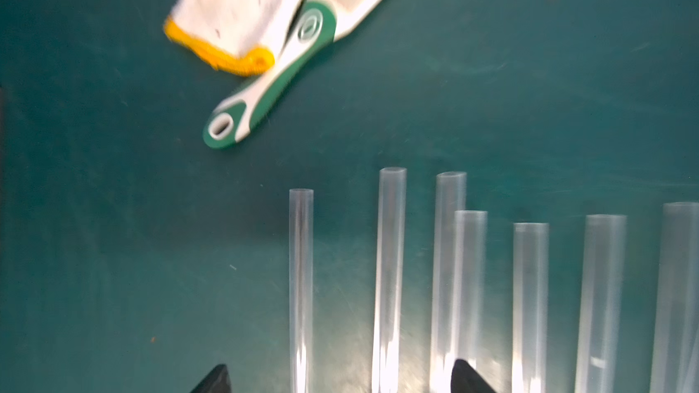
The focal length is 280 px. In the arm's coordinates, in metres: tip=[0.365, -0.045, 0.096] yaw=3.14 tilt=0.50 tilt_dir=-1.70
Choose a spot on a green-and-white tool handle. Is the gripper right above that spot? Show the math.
Green-and-white tool handle: at (265, 86)
Where the gripper would land: (333, 289)
Offset right in the picture: about -0.039 m
Offset up in the picture: about 0.115 m
Picture right, in the arm's axes = (cos(yaw), sin(yaw)) = (cos(3.14), sin(3.14)) = (-1.000, 0.002)
Picture up, in the arm's axes = (-sin(yaw), cos(yaw)) = (-0.002, -1.000)
Move = offset right * picture right + offset up * picture up = -0.039 * (-1.000, 0.002) + 0.115 * (-0.002, -1.000) = (0.039, -0.115) m
Goal = tip + move = (0.365, -0.045) + (0.039, -0.115) = (0.404, -0.160) m
Distance to move = sqrt(0.039^2 + (-0.115)^2) = 0.121 m
Lined up (within 0.02 m)? 0.121 >= 0.02, so no
